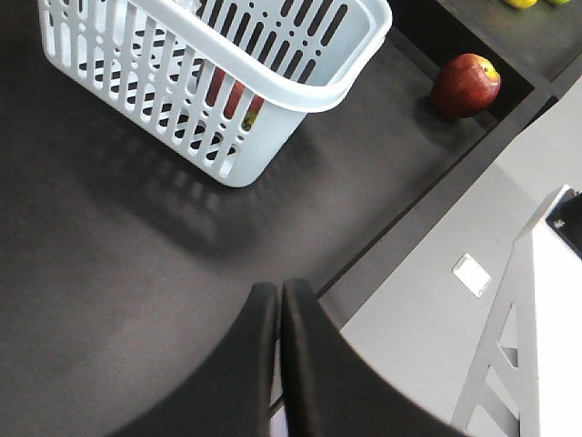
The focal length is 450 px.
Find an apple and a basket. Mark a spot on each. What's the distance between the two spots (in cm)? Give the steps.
Apple: at (467, 84), depth ≈ 56.2 cm
Basket: at (245, 63), depth ≈ 27.9 cm
Gap across the image ≈ 25.8 cm
Depth gap = 56.2 − 27.9 = 28.3 cm
Total distance = √(gap across the image² + depth gap²) = √(25.8² + 28.3²) = 38.3 cm
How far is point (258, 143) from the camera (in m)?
0.348
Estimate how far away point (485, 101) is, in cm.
56.7
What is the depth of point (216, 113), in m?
0.334
